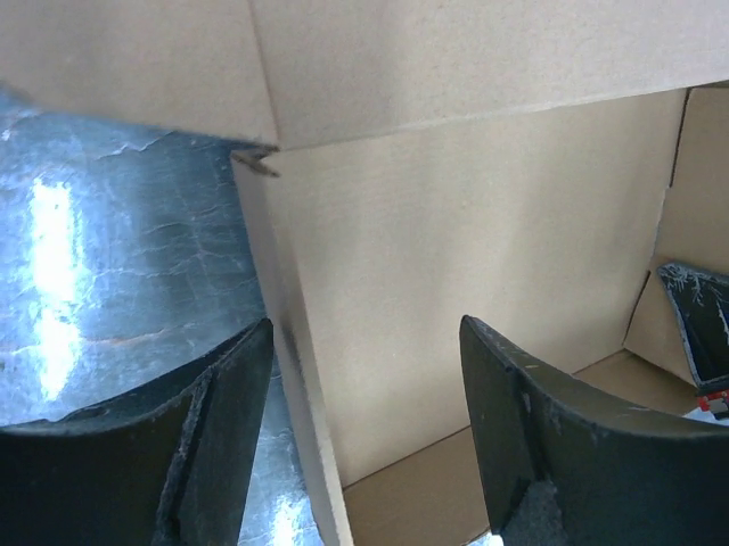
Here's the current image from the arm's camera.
- In this picture, how far from the camera is the box at pixel (517,221)? A rough figure will do.
- 24 centimetres
- left or right of the jaws: the box at pixel (517,221)
- right
